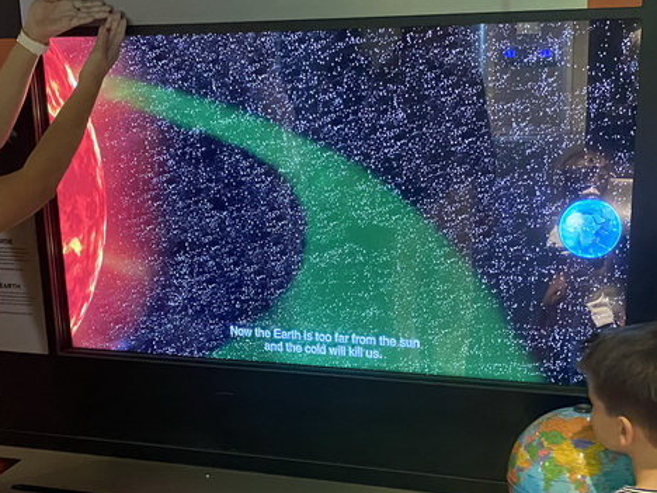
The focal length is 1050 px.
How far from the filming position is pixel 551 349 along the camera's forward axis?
2.76m

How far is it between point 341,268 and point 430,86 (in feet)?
1.79

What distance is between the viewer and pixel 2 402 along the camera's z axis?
10.9ft

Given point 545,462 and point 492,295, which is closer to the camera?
point 545,462

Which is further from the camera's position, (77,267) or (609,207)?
(77,267)

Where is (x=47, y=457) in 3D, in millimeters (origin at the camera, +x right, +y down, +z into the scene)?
(-871, 650, 3156)

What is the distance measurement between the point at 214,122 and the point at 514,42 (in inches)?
33.3

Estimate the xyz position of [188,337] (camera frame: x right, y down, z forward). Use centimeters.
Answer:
(-42, 27, 309)

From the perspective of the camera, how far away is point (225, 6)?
2.81 meters

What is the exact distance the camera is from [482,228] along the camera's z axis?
2.77 m

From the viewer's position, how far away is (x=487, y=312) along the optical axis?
280 centimetres

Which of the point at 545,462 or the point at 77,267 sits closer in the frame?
the point at 545,462

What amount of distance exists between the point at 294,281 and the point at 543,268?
0.69 m

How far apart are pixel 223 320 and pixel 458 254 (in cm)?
72

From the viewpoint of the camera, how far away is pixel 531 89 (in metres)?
2.66

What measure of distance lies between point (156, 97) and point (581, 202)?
120 centimetres

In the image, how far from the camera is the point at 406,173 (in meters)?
2.80

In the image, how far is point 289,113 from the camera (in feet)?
9.44

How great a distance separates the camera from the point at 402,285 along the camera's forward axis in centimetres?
287

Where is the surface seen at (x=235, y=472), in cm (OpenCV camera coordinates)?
(-28, 67, 303)

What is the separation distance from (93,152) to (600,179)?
142 cm
